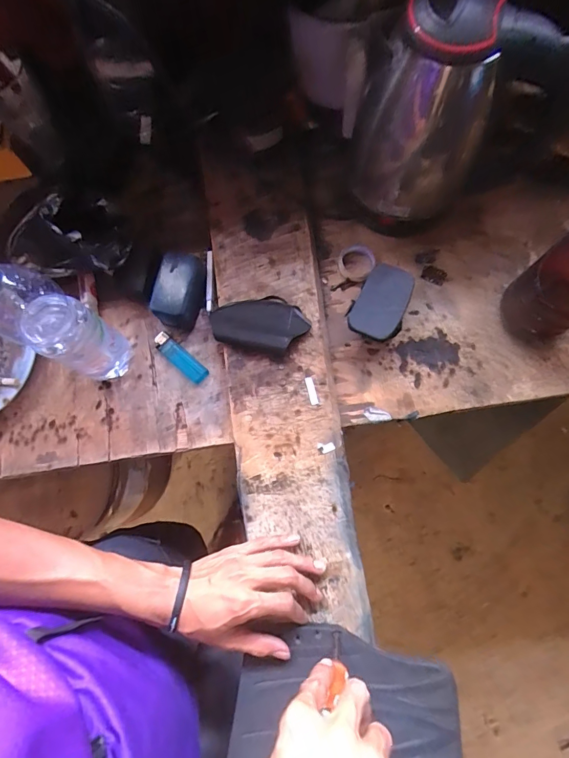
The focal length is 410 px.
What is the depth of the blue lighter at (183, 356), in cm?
51.9
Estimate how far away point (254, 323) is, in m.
0.489
